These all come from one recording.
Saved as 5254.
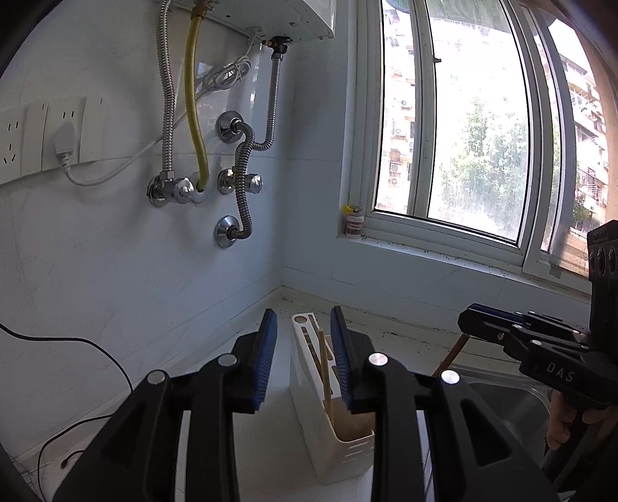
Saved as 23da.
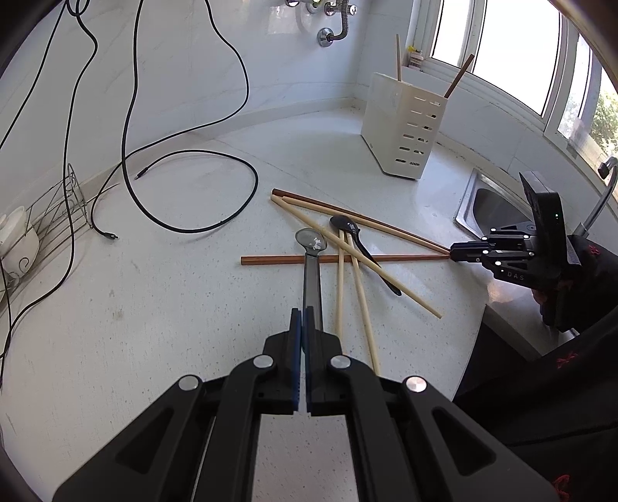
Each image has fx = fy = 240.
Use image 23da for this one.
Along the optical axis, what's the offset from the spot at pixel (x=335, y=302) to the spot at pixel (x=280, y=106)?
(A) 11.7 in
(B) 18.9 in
(A) 11.7 in
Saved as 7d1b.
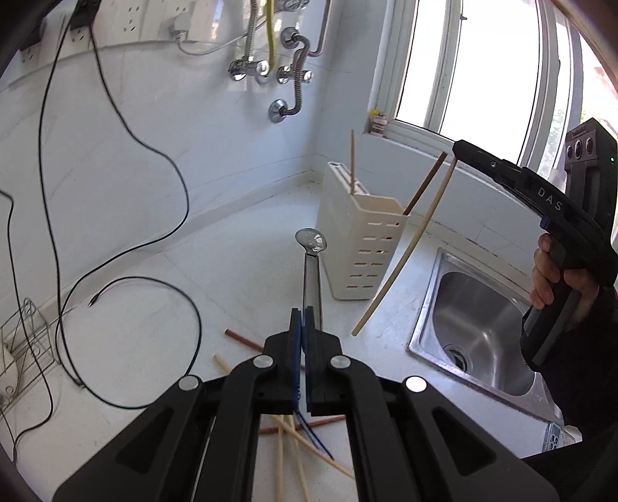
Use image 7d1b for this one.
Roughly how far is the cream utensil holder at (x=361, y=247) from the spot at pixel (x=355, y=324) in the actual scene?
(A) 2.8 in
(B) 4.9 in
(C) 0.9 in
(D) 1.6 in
(B) 4.9 in
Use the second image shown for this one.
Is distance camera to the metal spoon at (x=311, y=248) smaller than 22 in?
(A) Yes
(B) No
(A) Yes
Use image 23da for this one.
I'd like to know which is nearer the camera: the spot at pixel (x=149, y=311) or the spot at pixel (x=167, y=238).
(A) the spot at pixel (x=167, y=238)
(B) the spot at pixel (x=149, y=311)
(B) the spot at pixel (x=149, y=311)
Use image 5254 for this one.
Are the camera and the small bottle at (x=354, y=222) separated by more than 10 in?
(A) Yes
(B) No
(A) Yes
